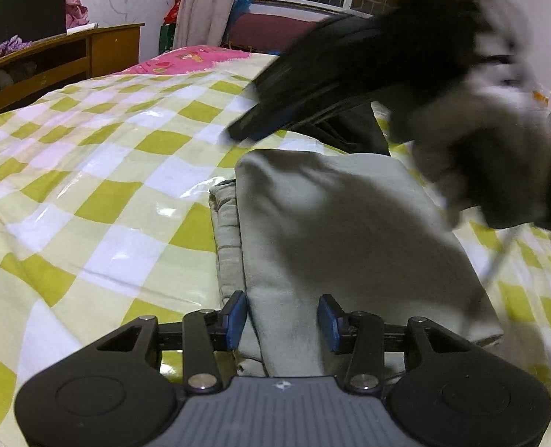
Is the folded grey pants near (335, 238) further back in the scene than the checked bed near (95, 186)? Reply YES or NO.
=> NO
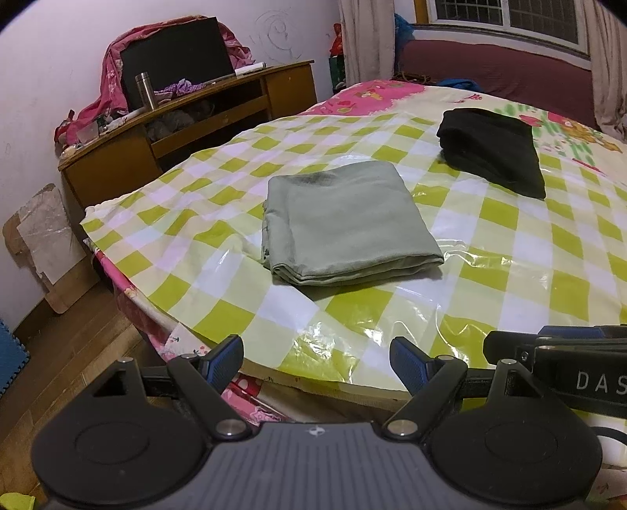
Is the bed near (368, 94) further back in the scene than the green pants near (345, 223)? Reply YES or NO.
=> YES
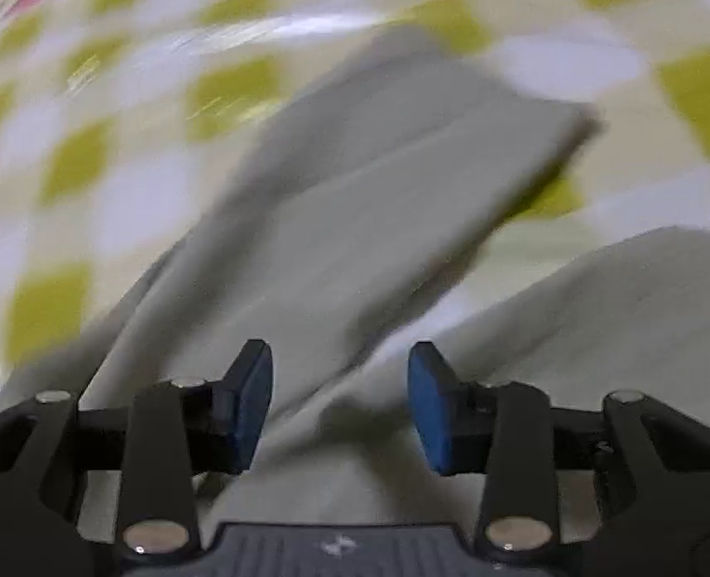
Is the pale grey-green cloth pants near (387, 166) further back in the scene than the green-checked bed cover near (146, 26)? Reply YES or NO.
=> NO
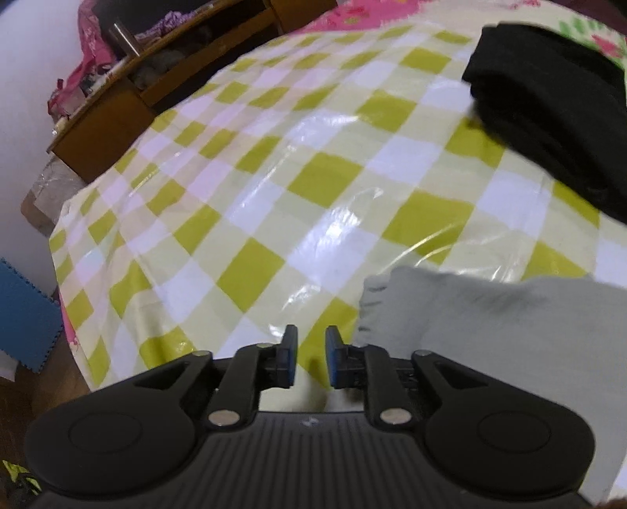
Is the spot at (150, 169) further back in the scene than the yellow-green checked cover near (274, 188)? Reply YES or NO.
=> YES
